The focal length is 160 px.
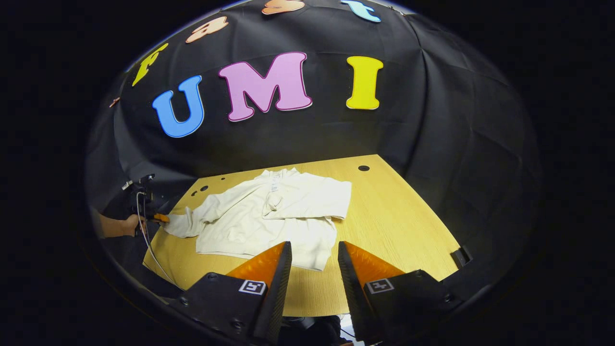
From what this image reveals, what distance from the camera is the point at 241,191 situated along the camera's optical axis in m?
0.65

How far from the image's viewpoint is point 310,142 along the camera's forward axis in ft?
2.39

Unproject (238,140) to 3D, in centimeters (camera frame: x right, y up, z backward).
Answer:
(-33.5, 19.5, -65.6)

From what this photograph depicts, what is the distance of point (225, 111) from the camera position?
53.2 cm

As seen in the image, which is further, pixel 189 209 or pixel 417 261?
pixel 189 209

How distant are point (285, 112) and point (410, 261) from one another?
0.73 m

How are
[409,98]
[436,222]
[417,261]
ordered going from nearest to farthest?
[417,261] → [436,222] → [409,98]

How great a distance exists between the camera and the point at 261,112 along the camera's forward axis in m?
0.58

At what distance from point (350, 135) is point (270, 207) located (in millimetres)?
528

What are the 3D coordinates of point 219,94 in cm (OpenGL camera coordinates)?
(-36.8, 38.5, -47.1)

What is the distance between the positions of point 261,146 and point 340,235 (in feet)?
1.84

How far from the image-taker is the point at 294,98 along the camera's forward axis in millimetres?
560

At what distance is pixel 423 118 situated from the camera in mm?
597

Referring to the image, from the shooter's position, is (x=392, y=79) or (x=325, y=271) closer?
(x=325, y=271)

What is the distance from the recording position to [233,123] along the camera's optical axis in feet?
1.93

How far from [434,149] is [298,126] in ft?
2.31

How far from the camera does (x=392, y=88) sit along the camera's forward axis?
541 mm
